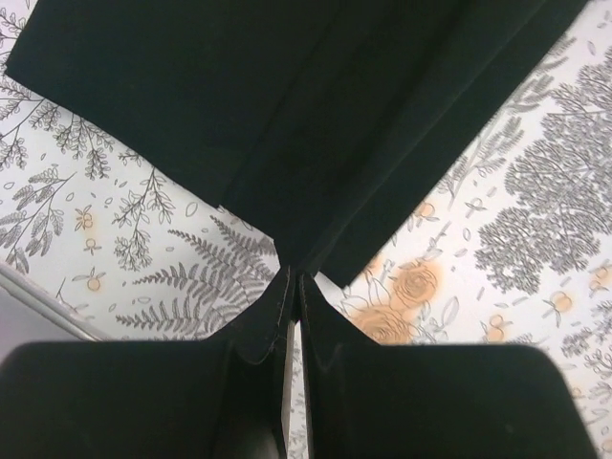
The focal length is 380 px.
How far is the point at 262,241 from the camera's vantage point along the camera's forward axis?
23.2 cm

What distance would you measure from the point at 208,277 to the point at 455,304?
16.0 centimetres

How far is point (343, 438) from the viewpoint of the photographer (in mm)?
31

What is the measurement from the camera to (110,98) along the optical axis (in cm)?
20.8

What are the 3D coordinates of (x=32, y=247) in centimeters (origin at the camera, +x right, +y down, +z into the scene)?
(-16.7, 0.9, 23.3)

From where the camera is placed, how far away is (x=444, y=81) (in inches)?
8.01

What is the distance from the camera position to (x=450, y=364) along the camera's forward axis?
0.106 ft

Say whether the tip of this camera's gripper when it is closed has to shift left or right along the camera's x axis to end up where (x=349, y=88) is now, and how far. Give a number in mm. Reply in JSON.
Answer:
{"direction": "right", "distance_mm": 30}

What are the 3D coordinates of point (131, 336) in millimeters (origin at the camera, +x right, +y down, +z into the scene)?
(-111, 69, 248)

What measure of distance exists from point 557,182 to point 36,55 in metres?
0.306

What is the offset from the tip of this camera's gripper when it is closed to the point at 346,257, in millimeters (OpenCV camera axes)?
(31, -3, 83)

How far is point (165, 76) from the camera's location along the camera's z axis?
0.205 m

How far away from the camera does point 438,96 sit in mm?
206

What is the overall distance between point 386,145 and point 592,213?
13.6 centimetres

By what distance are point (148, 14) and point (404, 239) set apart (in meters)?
0.191

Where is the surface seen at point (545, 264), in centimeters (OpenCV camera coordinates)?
(15.7, 2.0, 23.6)

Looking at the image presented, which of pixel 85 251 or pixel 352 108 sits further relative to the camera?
pixel 85 251

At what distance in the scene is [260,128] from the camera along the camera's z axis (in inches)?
8.41

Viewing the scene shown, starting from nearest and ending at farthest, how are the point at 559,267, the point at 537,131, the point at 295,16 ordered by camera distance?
the point at 295,16
the point at 537,131
the point at 559,267

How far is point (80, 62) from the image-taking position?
7.98 inches

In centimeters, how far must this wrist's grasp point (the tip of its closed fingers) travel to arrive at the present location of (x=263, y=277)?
9.2

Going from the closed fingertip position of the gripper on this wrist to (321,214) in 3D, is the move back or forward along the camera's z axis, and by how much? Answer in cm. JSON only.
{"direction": "forward", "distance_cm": 7.6}

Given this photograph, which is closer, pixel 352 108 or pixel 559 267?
pixel 352 108

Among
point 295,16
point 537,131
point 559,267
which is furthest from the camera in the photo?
point 559,267

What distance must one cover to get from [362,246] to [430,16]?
130 mm

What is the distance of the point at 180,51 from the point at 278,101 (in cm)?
5.9
